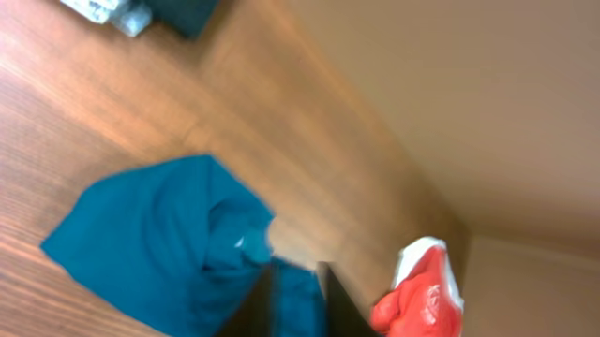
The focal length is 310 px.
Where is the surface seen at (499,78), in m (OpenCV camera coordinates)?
(0.326, -0.150, 0.494)

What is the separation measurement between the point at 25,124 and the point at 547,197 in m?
0.945

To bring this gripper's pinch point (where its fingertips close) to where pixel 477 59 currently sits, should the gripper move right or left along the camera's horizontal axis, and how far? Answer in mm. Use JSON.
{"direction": "right", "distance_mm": 285}

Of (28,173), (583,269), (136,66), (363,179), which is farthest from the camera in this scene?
(583,269)

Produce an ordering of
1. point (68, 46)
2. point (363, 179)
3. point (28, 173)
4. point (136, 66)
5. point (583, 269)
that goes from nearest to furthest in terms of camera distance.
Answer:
point (28, 173) → point (68, 46) → point (136, 66) → point (363, 179) → point (583, 269)

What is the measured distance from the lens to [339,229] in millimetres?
620

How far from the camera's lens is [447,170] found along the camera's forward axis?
30.62 inches

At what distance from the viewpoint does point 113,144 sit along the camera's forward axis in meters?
0.373

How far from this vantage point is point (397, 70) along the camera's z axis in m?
0.576

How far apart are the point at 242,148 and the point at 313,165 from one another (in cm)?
15.5

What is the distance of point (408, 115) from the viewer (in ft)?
2.194

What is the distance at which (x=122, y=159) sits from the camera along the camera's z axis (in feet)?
1.238

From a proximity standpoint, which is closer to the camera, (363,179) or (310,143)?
(310,143)

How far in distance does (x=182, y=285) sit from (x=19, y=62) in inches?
12.36

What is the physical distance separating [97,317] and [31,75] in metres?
0.281

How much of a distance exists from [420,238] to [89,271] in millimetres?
741

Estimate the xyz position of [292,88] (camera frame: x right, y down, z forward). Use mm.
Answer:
(-16, -151, 567)

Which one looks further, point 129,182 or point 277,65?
point 277,65

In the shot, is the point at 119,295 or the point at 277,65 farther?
the point at 277,65

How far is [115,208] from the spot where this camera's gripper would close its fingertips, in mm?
331

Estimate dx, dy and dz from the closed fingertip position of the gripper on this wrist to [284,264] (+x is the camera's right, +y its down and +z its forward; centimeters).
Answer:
(-2.7, 12.9, 42.4)

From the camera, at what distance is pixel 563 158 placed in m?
0.575

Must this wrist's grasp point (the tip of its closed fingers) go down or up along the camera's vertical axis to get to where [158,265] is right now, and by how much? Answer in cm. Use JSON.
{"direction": "down", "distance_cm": 8.7}

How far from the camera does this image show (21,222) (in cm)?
31.3

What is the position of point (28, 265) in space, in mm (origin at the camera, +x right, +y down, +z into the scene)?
(-283, 100, 314)

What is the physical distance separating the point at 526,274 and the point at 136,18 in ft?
3.545

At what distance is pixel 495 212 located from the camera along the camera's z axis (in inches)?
33.22
